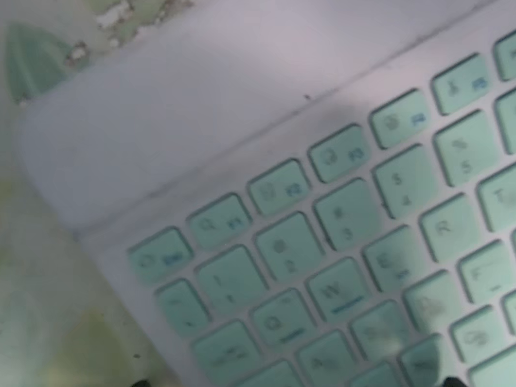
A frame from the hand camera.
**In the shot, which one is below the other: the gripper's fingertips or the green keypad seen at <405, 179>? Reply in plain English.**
In the shot, the gripper's fingertips are below the green keypad seen at <405, 179>.

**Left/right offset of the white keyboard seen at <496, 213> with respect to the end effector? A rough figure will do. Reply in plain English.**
Approximately 55 millimeters right.

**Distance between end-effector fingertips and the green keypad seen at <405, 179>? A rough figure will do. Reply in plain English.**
approx 60 millimeters

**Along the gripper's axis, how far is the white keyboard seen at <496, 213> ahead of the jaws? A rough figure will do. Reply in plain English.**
About 17 millimeters, forward only.

